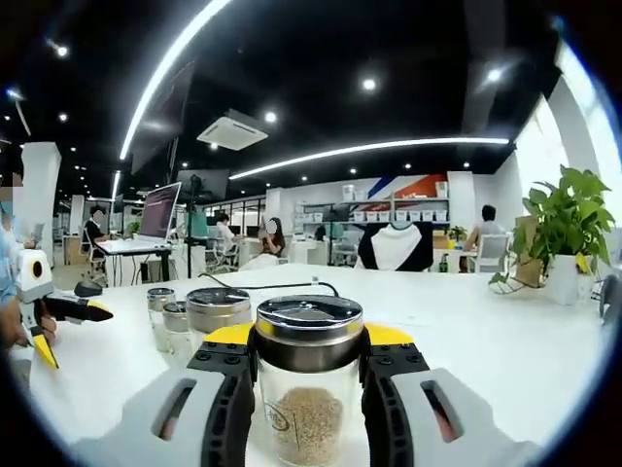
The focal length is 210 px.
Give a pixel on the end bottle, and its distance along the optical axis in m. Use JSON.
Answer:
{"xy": [309, 389], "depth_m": 0.073}

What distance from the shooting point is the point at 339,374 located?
7.6 centimetres

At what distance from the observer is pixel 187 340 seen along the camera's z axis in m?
0.162

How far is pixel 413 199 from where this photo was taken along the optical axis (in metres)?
4.333

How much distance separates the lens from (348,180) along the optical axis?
5572 millimetres

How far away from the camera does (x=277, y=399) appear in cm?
7.4

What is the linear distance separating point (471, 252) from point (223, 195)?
2801mm

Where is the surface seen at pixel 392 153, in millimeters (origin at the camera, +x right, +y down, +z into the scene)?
(1930, -1868, 4263)

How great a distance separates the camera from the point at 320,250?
162.70 inches

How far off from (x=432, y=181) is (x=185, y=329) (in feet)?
17.487

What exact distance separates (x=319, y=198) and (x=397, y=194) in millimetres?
2155

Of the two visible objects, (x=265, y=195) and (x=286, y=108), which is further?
(x=265, y=195)

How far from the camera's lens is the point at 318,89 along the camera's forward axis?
2342 mm

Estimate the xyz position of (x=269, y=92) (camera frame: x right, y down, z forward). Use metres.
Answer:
(-0.557, -1.970, 2.357)

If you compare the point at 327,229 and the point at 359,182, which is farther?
the point at 359,182

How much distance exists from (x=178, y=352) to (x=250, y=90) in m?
3.053

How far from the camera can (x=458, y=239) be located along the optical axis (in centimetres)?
222.2

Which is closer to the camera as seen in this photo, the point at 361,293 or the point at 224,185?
the point at 361,293
